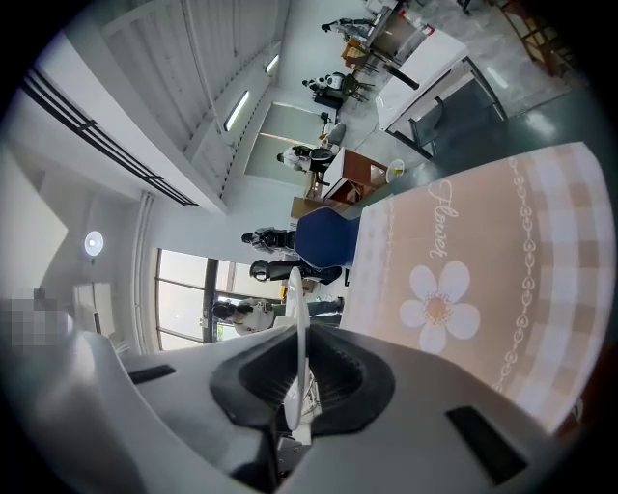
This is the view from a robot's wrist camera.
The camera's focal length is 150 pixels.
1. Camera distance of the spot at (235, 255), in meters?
3.404 m
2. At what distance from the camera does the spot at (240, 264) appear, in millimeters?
3699 mm
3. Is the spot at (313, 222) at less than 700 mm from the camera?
no
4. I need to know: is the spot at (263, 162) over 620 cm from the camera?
no
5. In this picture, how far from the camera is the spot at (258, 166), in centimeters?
356.4 cm
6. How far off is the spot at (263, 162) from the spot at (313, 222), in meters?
3.677 m
